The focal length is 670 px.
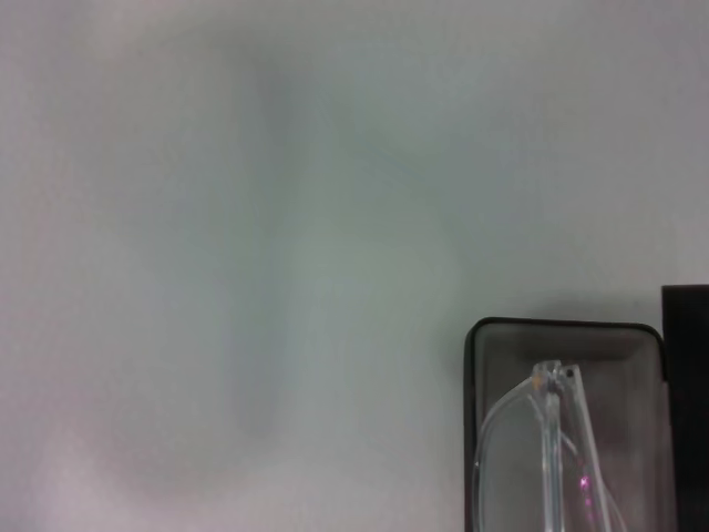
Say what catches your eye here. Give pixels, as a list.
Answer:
- case (565, 421)
- glasses (554, 444)

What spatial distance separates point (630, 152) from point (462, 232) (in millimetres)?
80

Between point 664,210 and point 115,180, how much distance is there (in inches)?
8.67

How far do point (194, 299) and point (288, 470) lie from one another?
0.07 metres

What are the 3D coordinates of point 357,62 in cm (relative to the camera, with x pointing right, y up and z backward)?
(-0.2, 8.6, -28.3)

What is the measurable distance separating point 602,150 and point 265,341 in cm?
15.9

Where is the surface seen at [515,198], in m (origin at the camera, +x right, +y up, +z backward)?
(0.063, 0.028, -0.274)

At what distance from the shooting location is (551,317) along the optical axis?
0.26 meters

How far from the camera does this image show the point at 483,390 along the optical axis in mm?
244

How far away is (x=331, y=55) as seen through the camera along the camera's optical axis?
0.28 metres

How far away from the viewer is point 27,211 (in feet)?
0.85

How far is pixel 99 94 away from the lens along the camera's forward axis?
0.890 ft

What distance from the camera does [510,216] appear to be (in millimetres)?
272

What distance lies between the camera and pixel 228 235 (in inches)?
10.31

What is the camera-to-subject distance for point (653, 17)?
297mm
